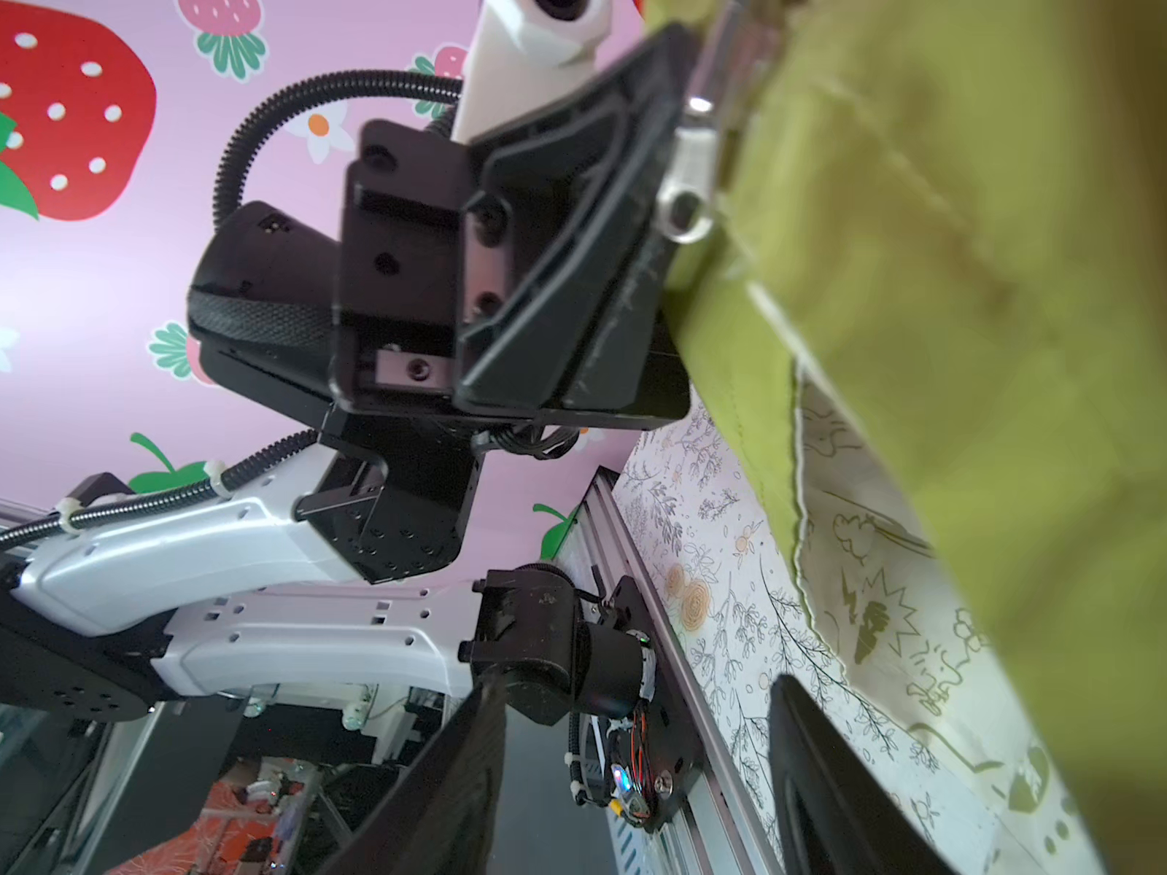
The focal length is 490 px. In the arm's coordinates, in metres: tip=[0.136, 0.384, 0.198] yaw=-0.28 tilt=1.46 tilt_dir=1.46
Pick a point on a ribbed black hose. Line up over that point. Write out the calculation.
Ribbed black hose: pixel (243, 150)
Spot straight below the gripper: (1048, 832)
Offset right in the image ≈ -0.009 m
Offset up in the image ≈ 0.130 m
Image right, in the arm's axes = (cos(yaw), sin(yaw)) = (cos(-0.28), sin(-0.28)) = (0.961, -0.276)
Image up, in the arm's axes = (-sin(yaw), cos(yaw)) = (0.276, 0.961)
Move = offset right · image right + offset up · image up = -0.009 · (0.961, -0.276) + 0.130 · (0.276, 0.961) = (0.027, 0.127) m
Target = tip + move = (0.136, 0.384) + (0.027, 0.127) = (0.163, 0.511) m
Distance to move = √(0.027² + 0.127²) = 0.130 m
Lined up already (within 0.02 m)? 0.130 ≥ 0.02, so no
